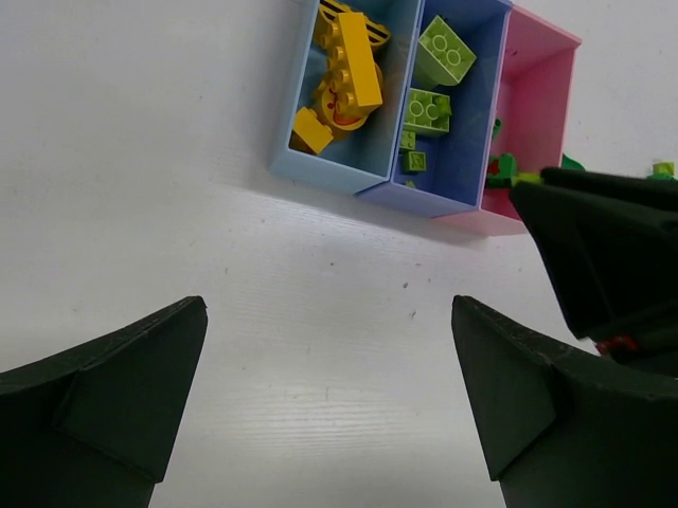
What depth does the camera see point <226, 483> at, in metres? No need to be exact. About 0.31 m from the camera.
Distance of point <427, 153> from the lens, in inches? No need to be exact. Its depth is about 15 in.
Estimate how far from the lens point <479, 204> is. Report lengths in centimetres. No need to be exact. Roughly 31 cm.
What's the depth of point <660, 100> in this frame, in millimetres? I'd say 486 mm.
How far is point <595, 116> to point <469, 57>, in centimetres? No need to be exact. Best guess: 20 cm.
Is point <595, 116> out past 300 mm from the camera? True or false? true
